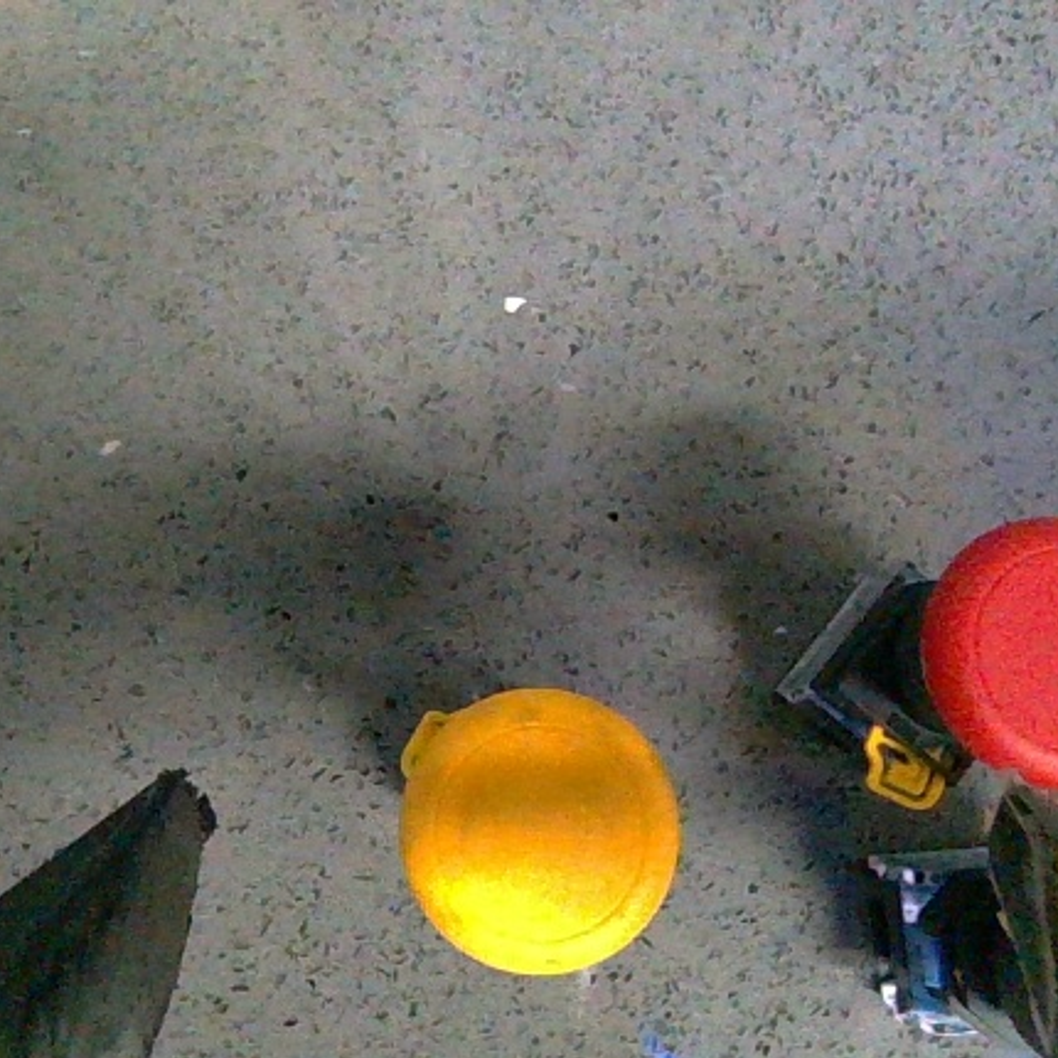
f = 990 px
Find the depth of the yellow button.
~13.2 cm
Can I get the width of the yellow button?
~3.8 cm
